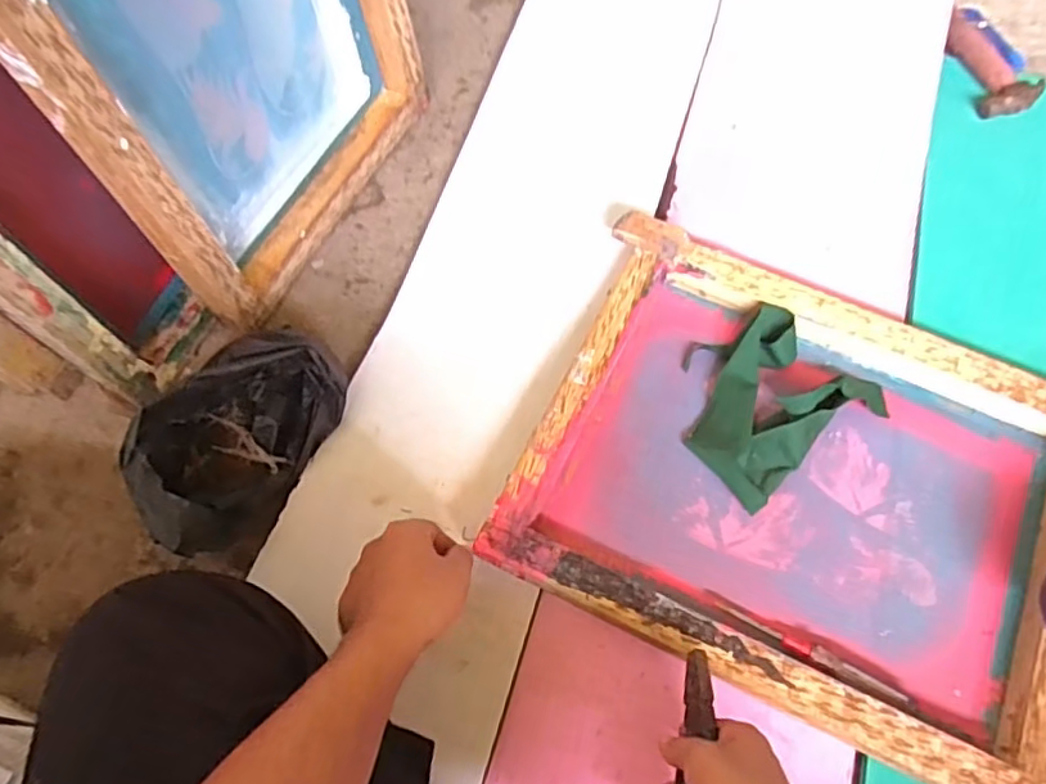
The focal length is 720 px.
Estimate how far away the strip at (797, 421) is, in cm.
67.5
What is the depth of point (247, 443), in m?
0.577
